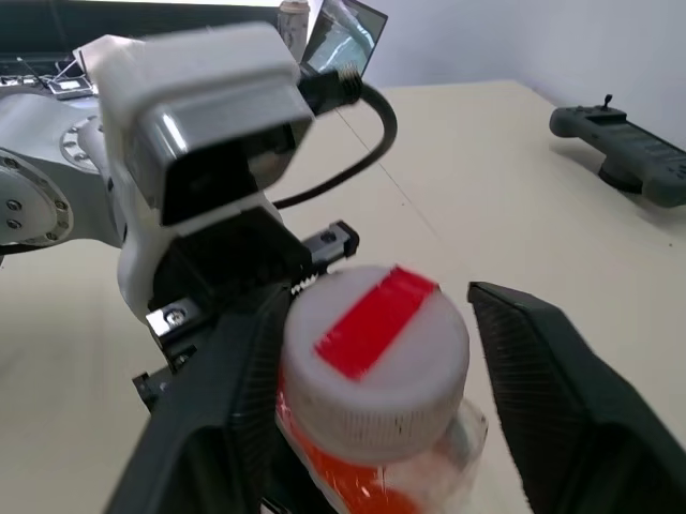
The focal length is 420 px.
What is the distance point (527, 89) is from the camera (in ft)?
2.58

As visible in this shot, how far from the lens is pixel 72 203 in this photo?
197 millimetres

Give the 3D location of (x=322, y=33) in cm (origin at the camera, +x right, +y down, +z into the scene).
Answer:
(-4.5, -57.3, 107.7)

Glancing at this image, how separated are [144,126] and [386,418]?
81 millimetres

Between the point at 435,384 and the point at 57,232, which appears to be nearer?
the point at 435,384

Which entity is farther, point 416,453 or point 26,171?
point 26,171

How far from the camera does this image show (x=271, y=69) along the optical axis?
0.338ft

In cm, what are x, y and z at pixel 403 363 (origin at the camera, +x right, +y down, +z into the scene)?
(1.3, 2.2, 8.8)

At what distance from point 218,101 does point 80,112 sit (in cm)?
14.9

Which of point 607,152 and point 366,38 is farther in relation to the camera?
point 366,38

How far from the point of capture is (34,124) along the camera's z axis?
19.0 cm

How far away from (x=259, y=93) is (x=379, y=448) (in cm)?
8.5

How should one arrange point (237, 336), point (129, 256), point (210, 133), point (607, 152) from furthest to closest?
point (607, 152) > point (129, 256) > point (210, 133) > point (237, 336)

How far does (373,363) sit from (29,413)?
0.885 ft

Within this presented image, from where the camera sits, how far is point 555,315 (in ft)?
0.25

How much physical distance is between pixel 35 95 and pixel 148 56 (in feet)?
0.50

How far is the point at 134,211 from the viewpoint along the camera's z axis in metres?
0.13

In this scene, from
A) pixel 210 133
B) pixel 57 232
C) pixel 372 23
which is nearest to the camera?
pixel 210 133

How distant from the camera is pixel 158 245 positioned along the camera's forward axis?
0.14 meters

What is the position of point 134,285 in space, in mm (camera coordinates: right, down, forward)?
(-74, 10, 151)

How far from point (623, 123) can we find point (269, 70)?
0.61m

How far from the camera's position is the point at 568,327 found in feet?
0.24

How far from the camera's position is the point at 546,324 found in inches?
2.89
